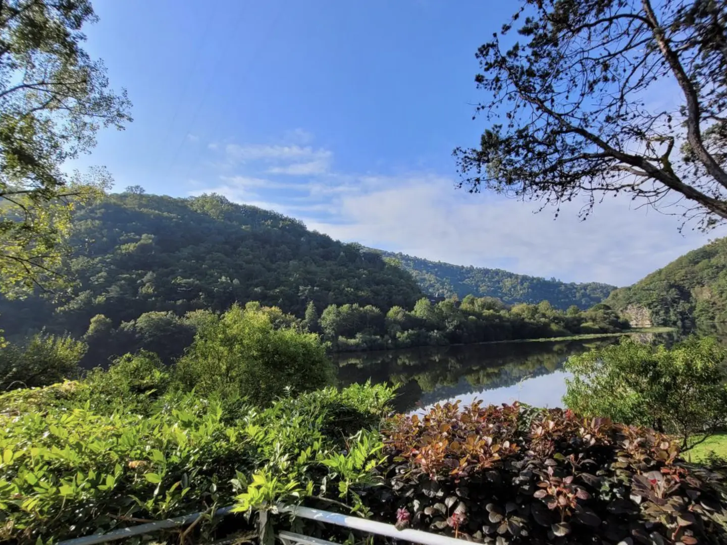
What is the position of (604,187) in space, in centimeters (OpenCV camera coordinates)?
(292, -102, 423)

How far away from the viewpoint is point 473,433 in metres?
1.54

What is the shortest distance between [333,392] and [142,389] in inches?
153

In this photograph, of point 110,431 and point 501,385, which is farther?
point 501,385

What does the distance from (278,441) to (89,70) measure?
686cm

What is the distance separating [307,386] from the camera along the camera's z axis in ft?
27.2

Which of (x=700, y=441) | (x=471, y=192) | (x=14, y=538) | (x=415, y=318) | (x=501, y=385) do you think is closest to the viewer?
(x=14, y=538)

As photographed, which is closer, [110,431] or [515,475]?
[515,475]

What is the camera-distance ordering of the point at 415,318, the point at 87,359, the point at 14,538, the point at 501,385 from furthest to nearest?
the point at 415,318 > the point at 87,359 > the point at 501,385 > the point at 14,538

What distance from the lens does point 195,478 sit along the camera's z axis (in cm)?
146

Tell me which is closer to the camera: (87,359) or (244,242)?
(87,359)

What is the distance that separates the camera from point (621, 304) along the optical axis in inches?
2555

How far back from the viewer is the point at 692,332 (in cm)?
3991

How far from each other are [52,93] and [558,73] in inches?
278

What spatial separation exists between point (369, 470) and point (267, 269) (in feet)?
152

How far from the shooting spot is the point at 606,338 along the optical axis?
41.0 metres

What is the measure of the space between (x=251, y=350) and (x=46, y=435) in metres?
6.69

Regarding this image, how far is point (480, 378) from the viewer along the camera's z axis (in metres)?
23.3

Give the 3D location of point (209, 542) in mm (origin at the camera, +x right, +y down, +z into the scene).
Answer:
(-508, 907, 1284)

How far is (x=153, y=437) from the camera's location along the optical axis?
1604 mm

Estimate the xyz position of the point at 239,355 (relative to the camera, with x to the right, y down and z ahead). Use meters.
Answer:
(-2.60, 1.76, 8.10)

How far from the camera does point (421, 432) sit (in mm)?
1722

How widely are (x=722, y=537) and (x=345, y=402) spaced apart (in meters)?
2.13
